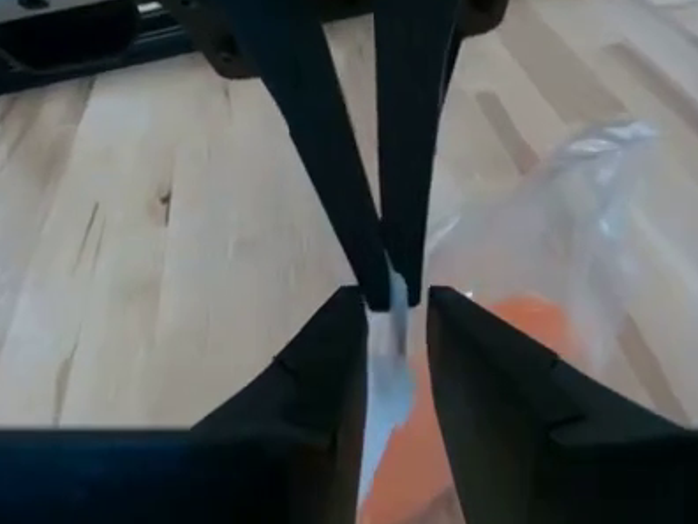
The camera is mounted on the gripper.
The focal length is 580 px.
[request] How far should the hand move laterally to line up with the orange cloth at pixel (413, 471), in millimetres? Roughly is fine. Tell me briefly.
[reply] Approximately 16 mm to the right.
[request] The orange cloth at pixel (413, 471) — how far ahead of the fingertips along the approach axis, in millimetres? Roughly is fine. Tell me briefly.
[reply] 78 mm in the pointing direction.
[request] In the tool frame, what's the up-or-down component of the offset to the orange cloth at pixel (413, 471) from the tool axis, in millimetres? Roughly is fine. Tell me briefly.
[reply] I'd say 113 mm down.
